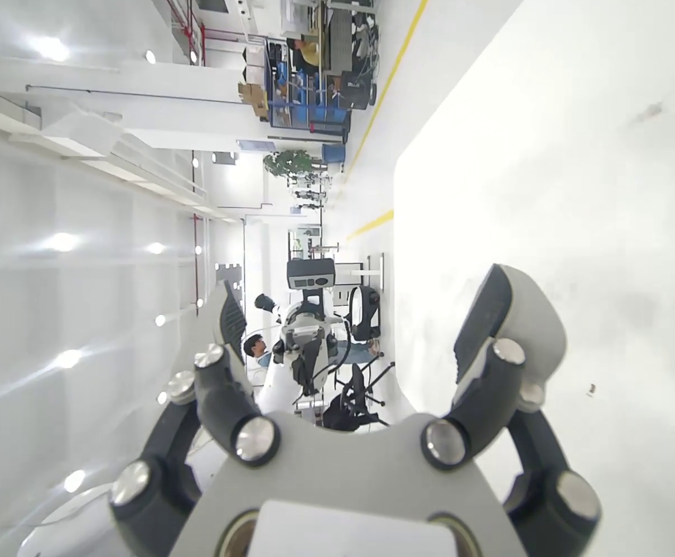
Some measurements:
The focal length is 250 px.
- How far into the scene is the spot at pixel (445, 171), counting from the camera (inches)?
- The distance between the lens and the spot at pixel (445, 171) is 15.7 in.
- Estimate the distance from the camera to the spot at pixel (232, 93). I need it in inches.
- Relative to the camera, the spot at pixel (232, 93) sits at a depth of 183.1 in.
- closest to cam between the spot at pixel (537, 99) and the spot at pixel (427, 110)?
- For the spot at pixel (537, 99) versus the spot at pixel (427, 110), closer to the camera is the spot at pixel (537, 99).
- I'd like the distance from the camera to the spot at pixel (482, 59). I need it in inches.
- The depth at the spot at pixel (482, 59) is 11.7 in.
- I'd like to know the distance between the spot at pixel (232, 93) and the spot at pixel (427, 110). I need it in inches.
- The actual distance between the spot at pixel (232, 93) and the spot at pixel (427, 110) is close to 177.4 in.
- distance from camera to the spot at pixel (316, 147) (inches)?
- The distance from the camera to the spot at pixel (316, 147) is 209.2 in.
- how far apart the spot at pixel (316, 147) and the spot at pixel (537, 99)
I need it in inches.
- The spot at pixel (316, 147) and the spot at pixel (537, 99) are 228.6 in apart.
